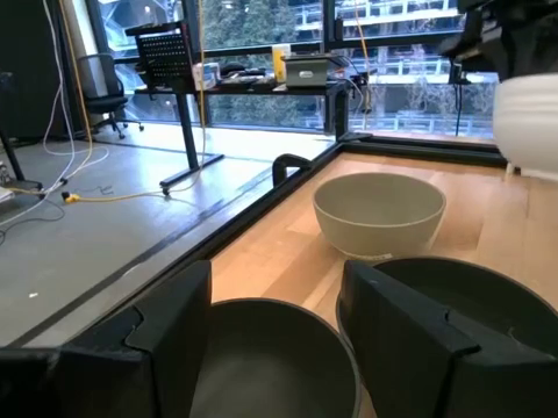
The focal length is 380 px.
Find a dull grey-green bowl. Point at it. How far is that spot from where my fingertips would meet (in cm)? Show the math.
Where the fingertips would meet: at (280, 278), depth ≈ 11.0 cm
Dull grey-green bowl: at (379, 209), depth ≈ 50.7 cm
Ahead = object depth − fingertip depth = 50.7 − 11.0 = 39.7 cm
Right of the fingertips ≈ 17.1 cm
Down from the fingertips ≈ -2.3 cm
Total distance = √(ahead² + right² + down²) = √(39.7² + 17.1² + (-2.3)²) = 43.3 cm
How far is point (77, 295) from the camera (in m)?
1.840
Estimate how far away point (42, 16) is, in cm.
359.8
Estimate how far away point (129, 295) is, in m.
0.411
